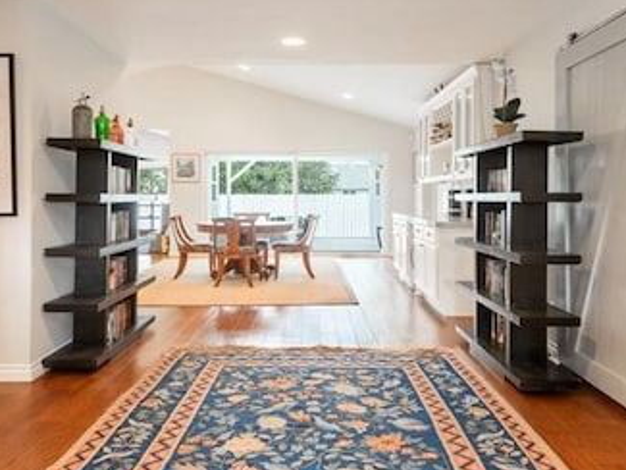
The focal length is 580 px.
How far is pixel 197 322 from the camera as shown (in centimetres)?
496

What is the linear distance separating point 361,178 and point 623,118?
8.30 m

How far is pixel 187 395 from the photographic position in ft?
10.1

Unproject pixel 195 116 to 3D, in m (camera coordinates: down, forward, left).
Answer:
(-2.15, 10.40, 2.13)

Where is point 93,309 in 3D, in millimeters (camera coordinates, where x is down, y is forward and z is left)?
(446, 3520, 1335)

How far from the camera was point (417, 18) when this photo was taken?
3811mm

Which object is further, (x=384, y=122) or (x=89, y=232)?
(x=384, y=122)

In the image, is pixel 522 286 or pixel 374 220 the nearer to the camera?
pixel 522 286

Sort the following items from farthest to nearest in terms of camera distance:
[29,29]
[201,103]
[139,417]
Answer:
1. [201,103]
2. [29,29]
3. [139,417]

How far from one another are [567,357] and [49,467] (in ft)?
9.35

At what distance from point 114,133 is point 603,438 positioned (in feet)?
11.0

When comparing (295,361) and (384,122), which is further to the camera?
(384,122)

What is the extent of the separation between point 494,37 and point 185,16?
2255 millimetres

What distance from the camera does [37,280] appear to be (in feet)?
11.3

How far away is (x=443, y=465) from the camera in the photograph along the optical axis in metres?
2.29

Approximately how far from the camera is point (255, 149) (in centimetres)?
1050

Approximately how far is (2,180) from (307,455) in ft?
7.65

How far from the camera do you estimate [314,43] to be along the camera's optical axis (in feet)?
14.5

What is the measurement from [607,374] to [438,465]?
1332 millimetres

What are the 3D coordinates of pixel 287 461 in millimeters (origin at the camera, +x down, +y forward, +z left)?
(886, 2317, 101)

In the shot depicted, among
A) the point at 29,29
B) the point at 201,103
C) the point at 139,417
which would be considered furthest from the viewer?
the point at 201,103

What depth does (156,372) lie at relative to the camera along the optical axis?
138 inches

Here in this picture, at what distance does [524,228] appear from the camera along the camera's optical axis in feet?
11.1
